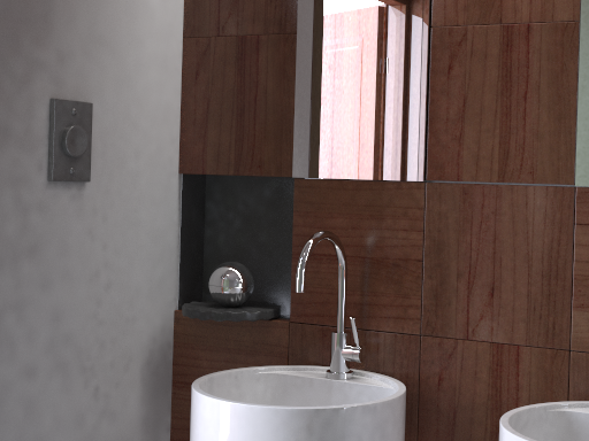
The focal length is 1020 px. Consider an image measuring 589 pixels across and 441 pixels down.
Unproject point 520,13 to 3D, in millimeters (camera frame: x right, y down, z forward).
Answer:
(445, -410, 1971)

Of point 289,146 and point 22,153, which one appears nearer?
point 22,153

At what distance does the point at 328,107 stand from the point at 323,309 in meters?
0.44

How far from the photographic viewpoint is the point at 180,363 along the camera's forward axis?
2.42 metres

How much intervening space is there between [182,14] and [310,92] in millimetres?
397

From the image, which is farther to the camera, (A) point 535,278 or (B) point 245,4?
(B) point 245,4

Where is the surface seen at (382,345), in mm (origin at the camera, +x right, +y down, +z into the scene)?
(186, 262, 2144)

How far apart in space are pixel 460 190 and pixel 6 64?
905 mm

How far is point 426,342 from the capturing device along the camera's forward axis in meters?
2.09

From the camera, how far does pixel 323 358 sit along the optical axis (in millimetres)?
2219

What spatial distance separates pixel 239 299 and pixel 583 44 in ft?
3.05

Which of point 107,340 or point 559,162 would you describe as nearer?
point 559,162

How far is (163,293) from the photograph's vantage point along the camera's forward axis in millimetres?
2388

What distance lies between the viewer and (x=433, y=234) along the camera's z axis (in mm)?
2080

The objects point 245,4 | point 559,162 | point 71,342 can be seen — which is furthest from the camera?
point 245,4

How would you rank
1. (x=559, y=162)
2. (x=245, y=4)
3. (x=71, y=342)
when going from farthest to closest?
(x=245, y=4), (x=71, y=342), (x=559, y=162)

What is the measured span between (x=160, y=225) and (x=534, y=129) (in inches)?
35.1

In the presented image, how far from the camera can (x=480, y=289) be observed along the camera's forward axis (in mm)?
2027

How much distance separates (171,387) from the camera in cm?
243

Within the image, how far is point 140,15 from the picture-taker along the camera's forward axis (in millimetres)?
2269

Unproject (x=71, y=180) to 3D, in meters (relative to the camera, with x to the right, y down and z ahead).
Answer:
(-0.44, -0.08, 2.10)

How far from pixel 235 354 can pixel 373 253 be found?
0.42m

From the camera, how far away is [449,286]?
2.06 meters
